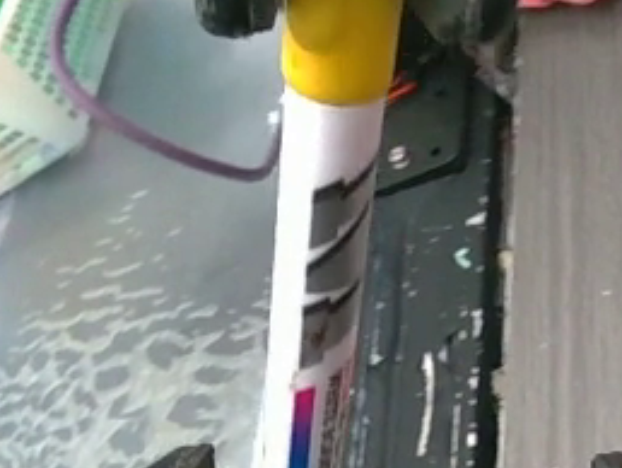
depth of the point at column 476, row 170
464 mm

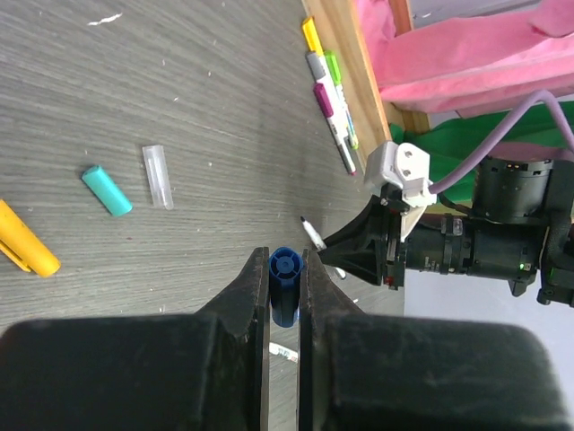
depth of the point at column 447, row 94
504 mm

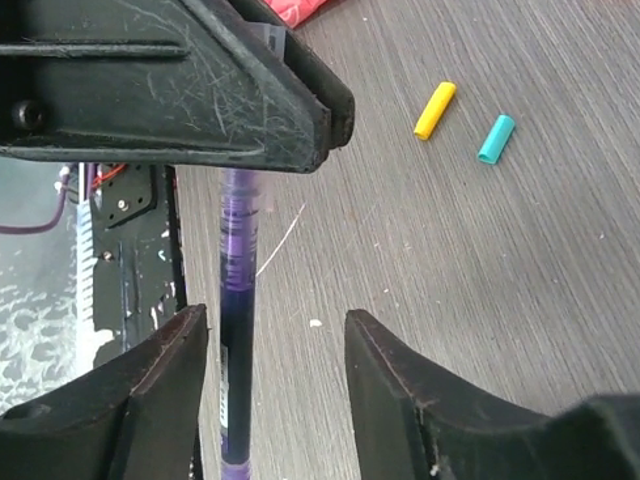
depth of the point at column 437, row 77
390 mm

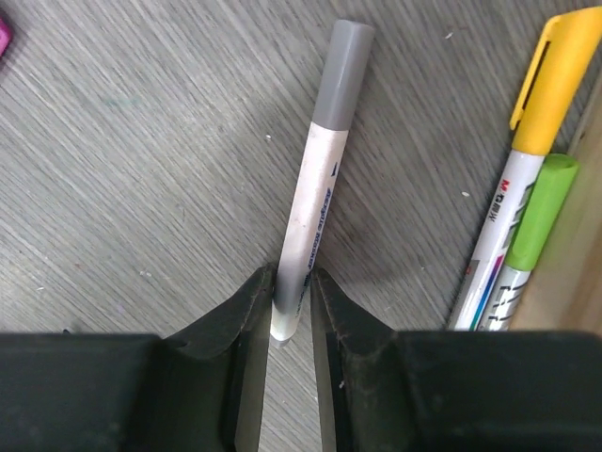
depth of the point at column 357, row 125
125 mm

